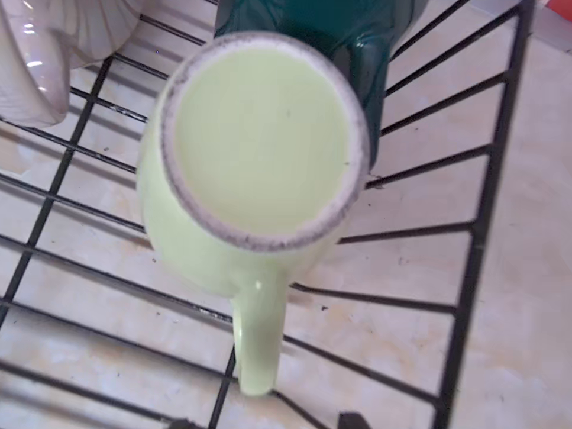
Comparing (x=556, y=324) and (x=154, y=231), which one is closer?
(x=154, y=231)

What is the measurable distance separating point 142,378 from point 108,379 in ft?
0.056

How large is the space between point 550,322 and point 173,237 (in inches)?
10.27

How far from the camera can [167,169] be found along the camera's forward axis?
0.102m

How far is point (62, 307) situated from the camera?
20.4cm

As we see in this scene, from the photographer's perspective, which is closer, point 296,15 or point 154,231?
point 154,231

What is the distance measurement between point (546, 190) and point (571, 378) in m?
0.115

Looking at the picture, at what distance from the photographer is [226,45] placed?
0.112 meters

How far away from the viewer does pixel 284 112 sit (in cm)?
11.2

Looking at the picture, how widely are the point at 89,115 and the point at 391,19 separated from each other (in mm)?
173

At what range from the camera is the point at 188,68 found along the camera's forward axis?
0.357 feet

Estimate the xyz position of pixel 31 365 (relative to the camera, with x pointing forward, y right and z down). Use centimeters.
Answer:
(19.6, -13.2, 7.3)

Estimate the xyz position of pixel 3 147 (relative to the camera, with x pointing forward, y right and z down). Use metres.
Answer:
(0.211, -0.156, -0.034)

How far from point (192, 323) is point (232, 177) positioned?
13.5cm

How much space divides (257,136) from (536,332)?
0.795 feet

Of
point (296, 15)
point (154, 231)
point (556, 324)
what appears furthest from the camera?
point (556, 324)

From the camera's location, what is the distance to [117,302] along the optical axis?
0.691 ft

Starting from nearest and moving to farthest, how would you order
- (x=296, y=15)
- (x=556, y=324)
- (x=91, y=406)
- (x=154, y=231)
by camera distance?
(x=154, y=231)
(x=296, y=15)
(x=91, y=406)
(x=556, y=324)

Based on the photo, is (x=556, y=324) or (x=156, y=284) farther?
(x=556, y=324)

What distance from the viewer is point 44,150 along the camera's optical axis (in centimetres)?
21.5

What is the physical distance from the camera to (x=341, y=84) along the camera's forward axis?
4.64 inches

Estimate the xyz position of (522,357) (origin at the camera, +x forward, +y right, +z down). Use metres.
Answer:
(0.255, 0.147, 0.084)

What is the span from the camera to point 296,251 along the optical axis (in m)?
0.106
